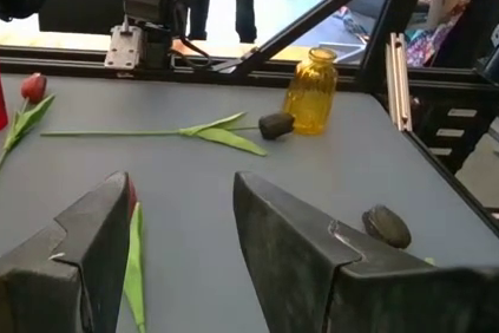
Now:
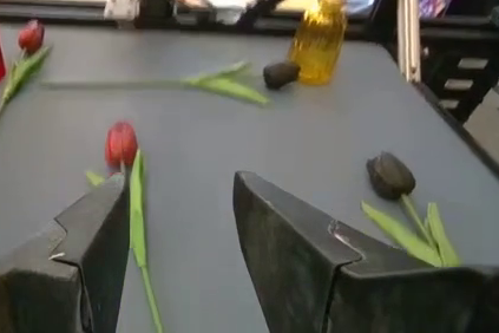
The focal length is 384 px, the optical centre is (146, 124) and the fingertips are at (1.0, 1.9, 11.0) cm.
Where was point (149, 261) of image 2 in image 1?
[146, 318]
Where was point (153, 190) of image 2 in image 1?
[152, 245]
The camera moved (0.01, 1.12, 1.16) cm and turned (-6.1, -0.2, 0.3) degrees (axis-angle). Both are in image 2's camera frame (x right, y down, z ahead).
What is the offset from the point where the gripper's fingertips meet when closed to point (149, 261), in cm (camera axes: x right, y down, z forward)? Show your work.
Same point in image 1: (146, 318)
Lens distortion: small
With the camera's turn undone = (146, 318) rotated by (6.1, 0.2, -0.3) degrees = (148, 269)
Shift in y = 269 − 261 = 8 px, too small to triangulate
Depth by eye ≈ 30.7 cm
Right of the camera ≈ 0.2 cm
Down from the camera ≈ 11.1 cm
From the fingertips = (right, down, depth) − fingertips = (0.2, 11.1, 30.7) − (1.0, 1.9, 11.0) = (-0.8, 9.2, 19.7) cm
Between the fingers? no
